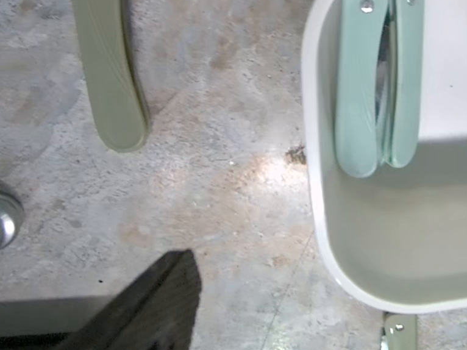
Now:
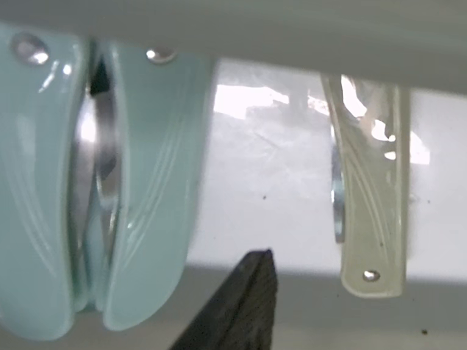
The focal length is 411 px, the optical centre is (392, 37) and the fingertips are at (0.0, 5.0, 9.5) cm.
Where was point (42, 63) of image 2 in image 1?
[370, 11]
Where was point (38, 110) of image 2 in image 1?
[368, 34]
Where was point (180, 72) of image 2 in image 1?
[416, 9]
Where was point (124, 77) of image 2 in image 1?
[399, 14]
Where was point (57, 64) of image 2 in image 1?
[376, 10]
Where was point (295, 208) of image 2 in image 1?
out of view
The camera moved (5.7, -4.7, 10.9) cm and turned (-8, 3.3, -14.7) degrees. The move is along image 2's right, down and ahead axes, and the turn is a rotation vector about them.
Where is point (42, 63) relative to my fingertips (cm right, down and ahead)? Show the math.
Match in image 1: (370, 11)
Lens distortion: small
Corrected for the turn = (370, 11) rotated by (8, -3.3, 14.7) degrees = (361, -55)
Shift in x = 361 − 42 = 319 px
Pixels from centre = 361 − 392 = -31 px
Depth = (focal length × move right − pixels from centre × move ahead) / shift = (411 × 5.7 − (-31) × 10.9) / 319 = (2342.7 − (-337.9)) / 319 = 2680.6 / 319 = 8.4 cm
Right of the camera = (x − centre x) × depth / focal length = (42 − 392) × 8.4 / 411 = -7.2 cm
Down from the camera = (y − centre y) × depth / focal length = (63 − 37) × 8.4 / 411 = 0.5 cm
Offset = (right, down, depth) − fingertips = (-7.2, 0.5, 8.4) − (0.0, 5.0, 9.5) = (-7.2, -4.5, -1.1) cm
Between the fingers? no
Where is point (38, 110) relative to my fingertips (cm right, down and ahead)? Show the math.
Match in image 1: (368, 34)
Lens distortion: small
Corrected for the turn = (368, 34) rotated by (8, -3.3, 14.7) degrees = (353, -33)
Shift in x = 353 − 38 = 315 px
Pixels from centre = 353 − 392 = -39 px
Depth = (focal length × move right − pixels from centre × move ahead) / shift = (411 × 5.7 − (-39) × 10.9) / 315 = (2342.7 − (-425.1)) / 315 = 2767.8 / 315 = 8.8 cm
Right of the camera ≈ -7.6 cm
Down from the camera ≈ 1.4 cm
Offset = (right, down, depth) − fingertips = (-7.6, 1.4, 8.8) − (0.0, 5.0, 9.5) = (-7.6, -3.6, -0.7) cm
Between the fingers? no
